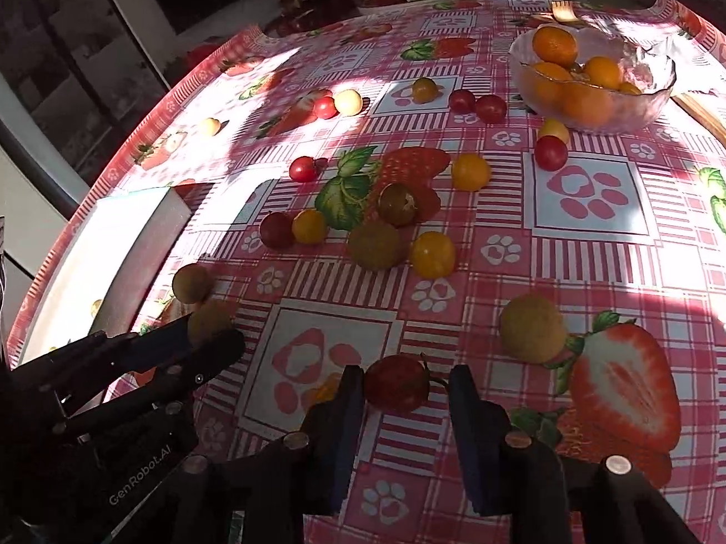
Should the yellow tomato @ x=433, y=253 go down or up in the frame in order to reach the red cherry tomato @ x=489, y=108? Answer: Up.
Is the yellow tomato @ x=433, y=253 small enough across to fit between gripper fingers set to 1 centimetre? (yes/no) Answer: No.
